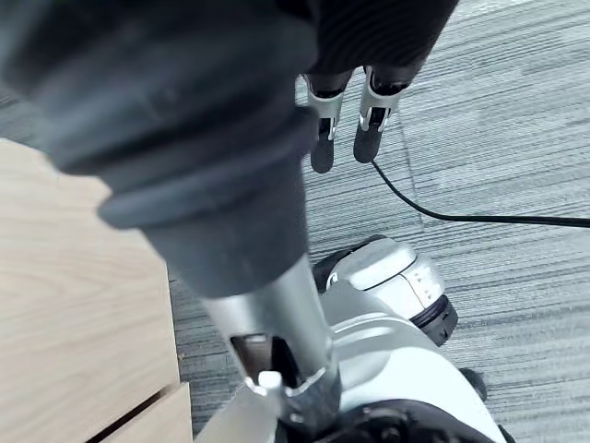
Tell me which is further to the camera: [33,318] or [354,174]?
[354,174]

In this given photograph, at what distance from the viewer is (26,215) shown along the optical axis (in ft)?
1.260

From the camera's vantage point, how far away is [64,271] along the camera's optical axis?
424 millimetres

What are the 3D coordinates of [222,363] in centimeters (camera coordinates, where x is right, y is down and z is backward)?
(-14.8, 30.1, -64.5)

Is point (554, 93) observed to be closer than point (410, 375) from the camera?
No

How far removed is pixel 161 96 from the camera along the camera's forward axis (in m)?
0.041

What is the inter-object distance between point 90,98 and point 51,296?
484 mm

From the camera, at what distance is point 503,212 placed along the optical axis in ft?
1.773

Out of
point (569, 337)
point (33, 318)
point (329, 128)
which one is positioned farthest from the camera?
point (569, 337)

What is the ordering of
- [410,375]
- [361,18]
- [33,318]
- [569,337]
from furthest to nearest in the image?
1. [569,337]
2. [33,318]
3. [410,375]
4. [361,18]

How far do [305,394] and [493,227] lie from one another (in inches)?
24.06

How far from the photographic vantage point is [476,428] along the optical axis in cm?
8.9

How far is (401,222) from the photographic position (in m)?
0.581

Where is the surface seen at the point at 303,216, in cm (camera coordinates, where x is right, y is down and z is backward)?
(0.4, -0.4, -6.1)

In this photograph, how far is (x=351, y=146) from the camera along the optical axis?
0.613 meters

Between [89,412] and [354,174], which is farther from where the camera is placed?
[354,174]

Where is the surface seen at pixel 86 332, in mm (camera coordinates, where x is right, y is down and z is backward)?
(-317, 158, -441)

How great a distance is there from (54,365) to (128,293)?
0.173 meters

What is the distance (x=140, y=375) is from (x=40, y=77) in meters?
0.624

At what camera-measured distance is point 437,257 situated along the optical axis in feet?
1.842

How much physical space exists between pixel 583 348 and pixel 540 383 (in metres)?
0.099

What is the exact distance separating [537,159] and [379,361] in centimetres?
64.6

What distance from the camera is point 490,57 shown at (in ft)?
1.852
